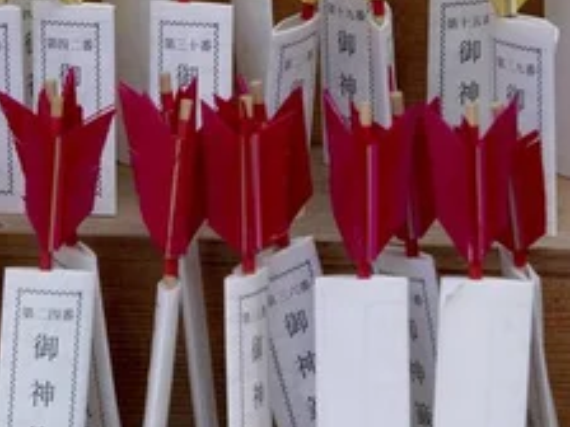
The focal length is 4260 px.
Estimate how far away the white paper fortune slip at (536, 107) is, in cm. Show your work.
Opposite edges: (548, 21), (548, 235)
Physical size ≈ 19.3 cm
Apparent size = 235 - 21 = 214 px
Depth = focal length * physical size / apparent size = 4260 * 19.3 / 214 = 384.2 cm
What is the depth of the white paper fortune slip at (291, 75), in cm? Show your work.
Opposite edges: (318, 14), (308, 139)
Physical size ≈ 11.6 cm
Apparent size = sqrt((318 - 308)^2 + (139 - 14)^2) = 125 px
Depth = focal length * physical size / apparent size = 4260 * 11.6 / 125 = 395.3 cm
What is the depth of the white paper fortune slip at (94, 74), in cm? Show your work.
Opposite edges: (90, 2), (94, 215)
Physical size ≈ 19.7 cm
Apparent size = sqrt((94 - 90)^2 + (215 - 2)^2) = 213 px
Depth = focal length * physical size / apparent size = 4260 * 19.7 / 213 = 394.0 cm
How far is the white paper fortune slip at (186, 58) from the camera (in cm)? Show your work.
Opposite edges: (208, 2), (209, 104)
Physical size ≈ 9.5 cm
Apparent size = sqrt((209 - 208)^2 + (104 - 2)^2) = 102 px
Depth = focal length * physical size / apparent size = 4260 * 9.5 / 102 = 396.8 cm
